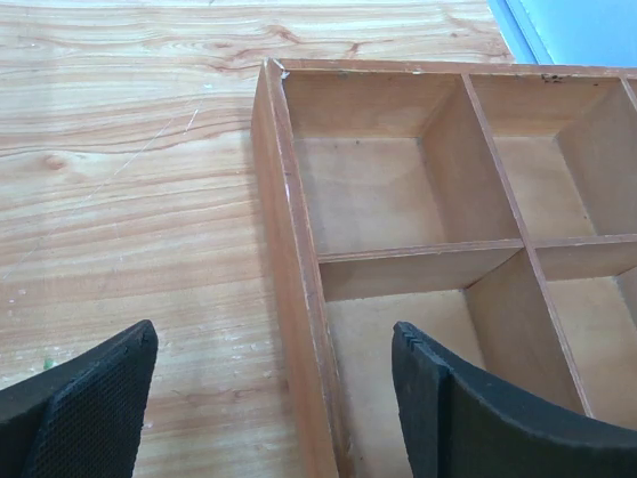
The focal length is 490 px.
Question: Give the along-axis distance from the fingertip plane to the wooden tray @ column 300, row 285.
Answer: Still 2.0 cm.

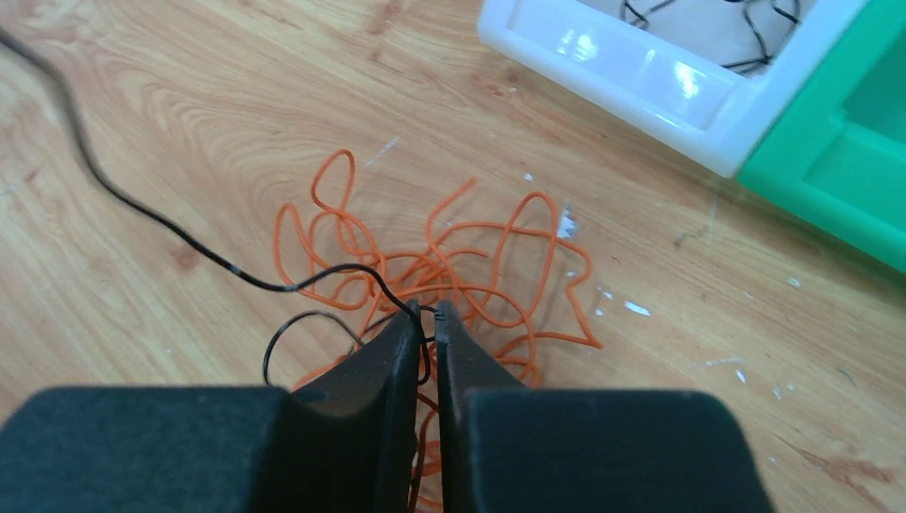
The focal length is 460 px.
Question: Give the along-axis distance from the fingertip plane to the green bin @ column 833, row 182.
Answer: Still 2.1 cm.

